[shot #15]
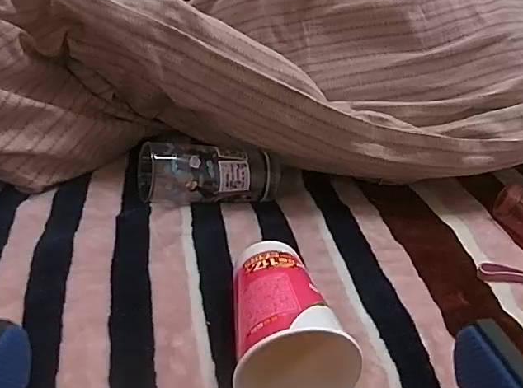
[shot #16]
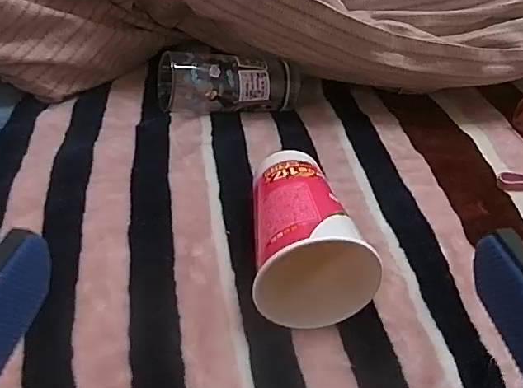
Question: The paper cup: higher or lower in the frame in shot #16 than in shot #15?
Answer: higher

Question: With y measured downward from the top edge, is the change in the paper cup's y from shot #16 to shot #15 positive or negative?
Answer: positive

